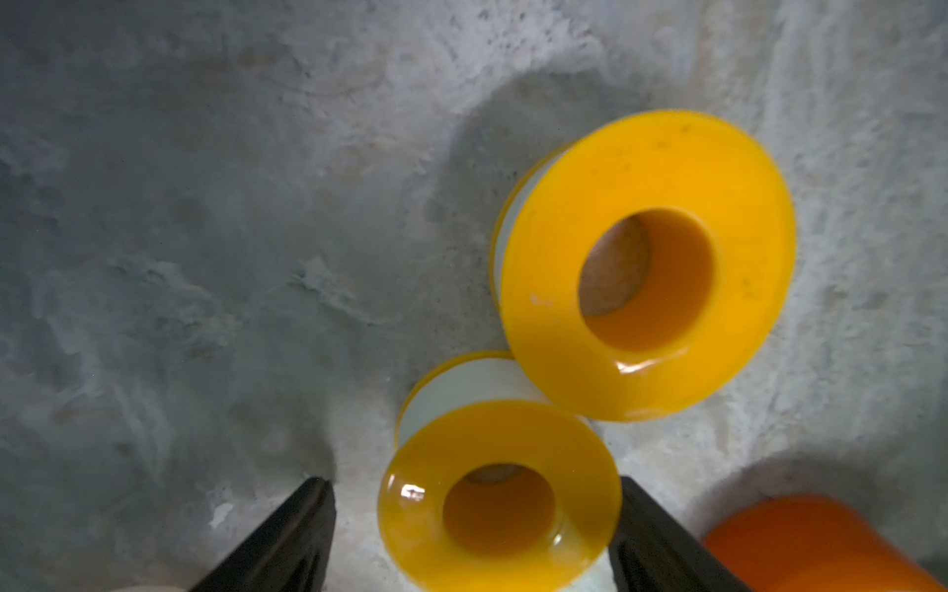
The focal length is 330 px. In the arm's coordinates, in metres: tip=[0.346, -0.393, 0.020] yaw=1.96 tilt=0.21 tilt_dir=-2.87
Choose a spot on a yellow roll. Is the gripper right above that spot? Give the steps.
Yellow roll: at (515, 527)
Going straight down, the gripper lands at: (469, 488)
Offset right in the picture ≈ 0.013 m
Offset up in the picture ≈ -0.005 m
Picture right, in the arm's axes = (cos(yaw), sin(yaw)) = (cos(1.96), sin(1.96)) = (-0.379, 0.925)
Picture up, in the arm's axes = (-sin(yaw), cos(yaw)) = (-0.925, -0.379)
Move = offset right * picture right + offset up * picture up = 0.013 * (-0.379, 0.925) + (-0.005) * (-0.925, -0.379) = (0.000, 0.014) m
New position = tip + move = (0.346, -0.393) + (0.000, 0.014) = (0.346, -0.379) m
Distance to move = sqrt(0.000^2 + 0.014^2) = 0.014 m
Lined up (within 0.02 m)? 0.014 < 0.02, so yes
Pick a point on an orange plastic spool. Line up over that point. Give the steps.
Orange plastic spool: at (798, 543)
Going straight down, the gripper lands at: (469, 488)
Offset right in the picture ≈ 0.098 m
Offset up in the picture ≈ -0.019 m
Picture right, in the arm's axes = (cos(yaw), sin(yaw)) = (cos(1.96), sin(1.96)) = (-0.379, 0.925)
Picture up, in the arm's axes = (-sin(yaw), cos(yaw)) = (-0.925, -0.379)
Move = offset right * picture right + offset up * picture up = 0.098 * (-0.379, 0.925) + (-0.019) * (-0.925, -0.379) = (-0.020, 0.098) m
New position = tip + move = (0.346, -0.393) + (-0.020, 0.098) = (0.326, -0.295) m
Distance to move = sqrt((-0.020)^2 + 0.098^2) = 0.100 m
Lined up before moving (within 0.02 m)? 0.100 >= 0.02, so no
